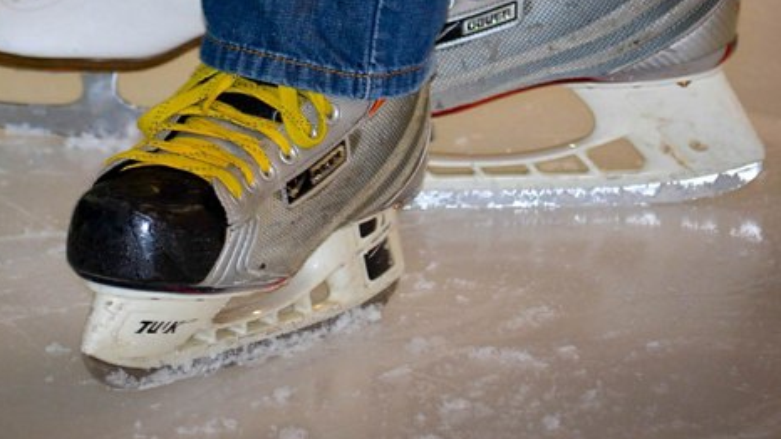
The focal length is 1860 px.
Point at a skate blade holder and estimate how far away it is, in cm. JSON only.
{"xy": [607, 153], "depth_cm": 138.3}
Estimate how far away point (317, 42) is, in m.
1.142
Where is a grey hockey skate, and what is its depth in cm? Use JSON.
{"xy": [240, 222], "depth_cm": 112.1}
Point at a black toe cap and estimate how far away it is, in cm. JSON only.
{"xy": [148, 228], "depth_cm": 108.6}
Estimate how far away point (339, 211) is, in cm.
118.0
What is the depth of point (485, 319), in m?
1.181
